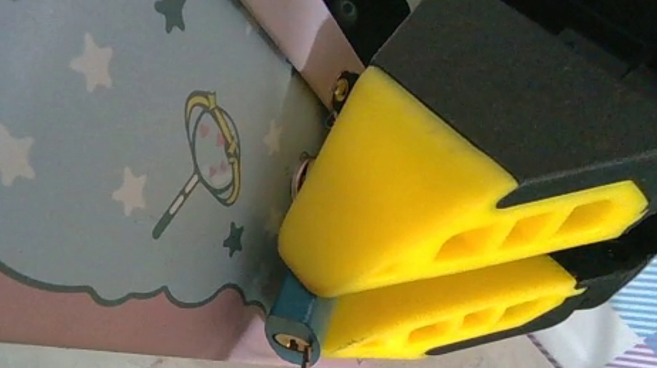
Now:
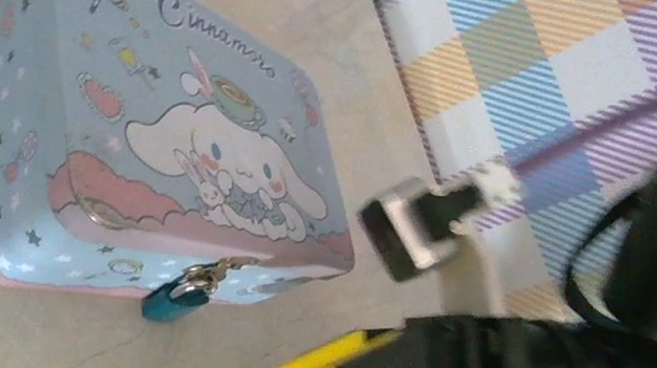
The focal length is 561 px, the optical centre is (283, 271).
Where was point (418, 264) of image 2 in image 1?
moved
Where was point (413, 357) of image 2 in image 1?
moved
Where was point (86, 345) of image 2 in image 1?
out of view
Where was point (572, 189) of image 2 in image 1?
hidden
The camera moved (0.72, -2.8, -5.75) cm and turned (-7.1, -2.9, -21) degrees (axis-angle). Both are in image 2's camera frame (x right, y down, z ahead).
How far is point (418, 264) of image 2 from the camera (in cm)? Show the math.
In image 1: it moved, so can't triangulate
Estimated depth ≈ 25.1 cm
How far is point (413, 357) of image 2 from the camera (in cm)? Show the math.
In image 1: it moved, so can't triangulate
Estimated depth ≈ 20.2 cm
